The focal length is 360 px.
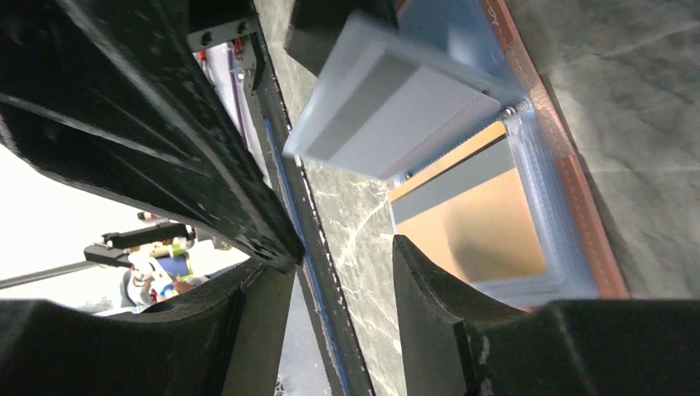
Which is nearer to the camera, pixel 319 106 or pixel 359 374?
pixel 319 106

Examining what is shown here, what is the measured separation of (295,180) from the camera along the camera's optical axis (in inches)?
15.30

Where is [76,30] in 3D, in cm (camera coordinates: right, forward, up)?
(-6.5, 8.2, 3.8)

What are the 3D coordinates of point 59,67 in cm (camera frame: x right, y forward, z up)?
(-7.4, 8.8, 3.2)

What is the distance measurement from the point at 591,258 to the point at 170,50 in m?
0.135

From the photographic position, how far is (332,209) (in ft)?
1.024

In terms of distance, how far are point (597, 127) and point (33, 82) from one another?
153 millimetres

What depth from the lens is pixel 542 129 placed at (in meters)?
0.125

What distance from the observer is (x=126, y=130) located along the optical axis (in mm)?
90

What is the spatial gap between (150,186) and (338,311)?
27.0 centimetres

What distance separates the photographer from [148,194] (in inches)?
4.12

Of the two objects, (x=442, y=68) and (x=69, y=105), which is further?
(x=442, y=68)

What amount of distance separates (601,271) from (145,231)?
46.84 inches

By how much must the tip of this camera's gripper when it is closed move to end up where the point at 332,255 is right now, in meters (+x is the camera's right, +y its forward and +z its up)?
(-0.017, 0.184, -0.036)

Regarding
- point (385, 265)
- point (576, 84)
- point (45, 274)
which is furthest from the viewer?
point (45, 274)

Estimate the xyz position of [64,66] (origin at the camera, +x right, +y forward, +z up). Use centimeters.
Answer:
(-7.3, 8.9, 3.3)

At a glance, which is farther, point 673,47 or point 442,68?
point 442,68

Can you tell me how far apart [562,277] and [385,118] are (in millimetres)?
85

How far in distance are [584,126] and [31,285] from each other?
2.975 m

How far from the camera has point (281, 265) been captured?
115 mm

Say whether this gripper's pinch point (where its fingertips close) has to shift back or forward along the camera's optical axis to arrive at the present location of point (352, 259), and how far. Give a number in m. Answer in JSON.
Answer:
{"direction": "forward", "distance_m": 0.145}

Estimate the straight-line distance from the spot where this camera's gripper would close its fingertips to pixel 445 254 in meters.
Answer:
0.045

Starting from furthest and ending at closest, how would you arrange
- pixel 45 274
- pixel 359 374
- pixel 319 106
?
pixel 45 274, pixel 359 374, pixel 319 106

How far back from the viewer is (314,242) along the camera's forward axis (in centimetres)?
37.2

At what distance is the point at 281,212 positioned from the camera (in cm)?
9.7

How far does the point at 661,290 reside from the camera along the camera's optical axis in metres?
0.102

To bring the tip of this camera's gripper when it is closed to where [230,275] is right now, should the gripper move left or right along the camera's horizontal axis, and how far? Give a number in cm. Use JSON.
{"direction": "left", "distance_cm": 2.8}
